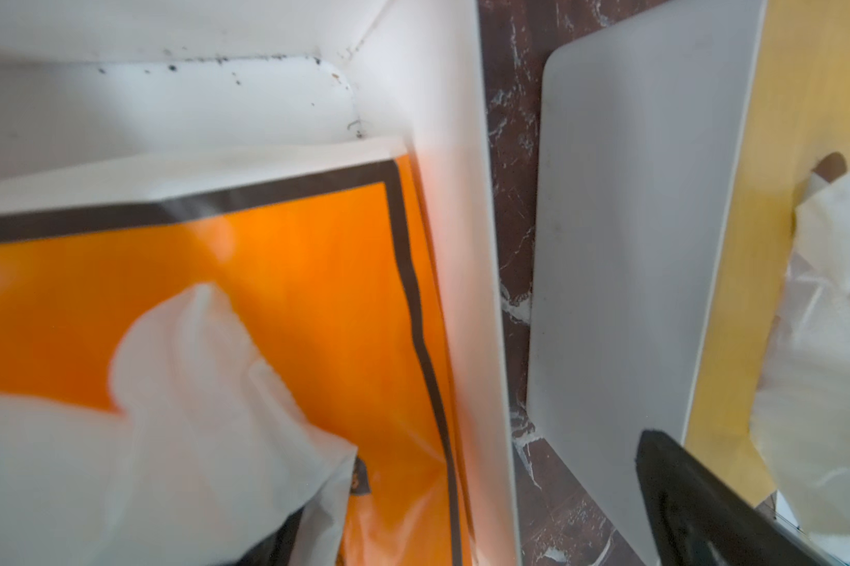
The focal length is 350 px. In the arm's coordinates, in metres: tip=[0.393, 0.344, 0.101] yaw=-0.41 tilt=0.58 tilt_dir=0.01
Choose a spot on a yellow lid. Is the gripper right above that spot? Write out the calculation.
Yellow lid: pixel (811, 70)
Spot straight below the gripper: (473, 449)
Gap right in the image ≈ 0.106 m
Gap up in the image ≈ 0.096 m
Image right, in the arm's axes = (cos(yaw), sin(yaw)) = (cos(-0.41), sin(-0.41)) = (0.917, -0.399)
Image up, in the arm's axes = (-sin(yaw), cos(yaw)) = (0.399, 0.917)
Move = gap right * image right + gap up * image up = 0.106 * (0.917, -0.399) + 0.096 * (0.399, 0.917) = (0.136, 0.046) m
Target = tip + move = (0.393, 0.344) + (0.136, 0.046) = (0.529, 0.390) m
Distance to move = sqrt(0.136^2 + 0.046^2) = 0.144 m
Lined up (within 0.02 m)? 0.144 >= 0.02, so no
